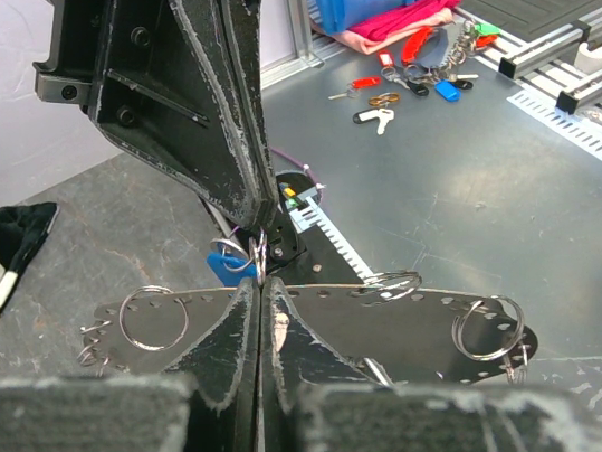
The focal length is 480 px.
What is the depth value of the point at column 181, row 329?
15.8 cm
Compute the norm of the vector from the point at column 140, row 109 to the point at column 13, row 185.
73.7 cm
Give the depth of the point at column 129, row 5 relative to the camera.
16.3 cm
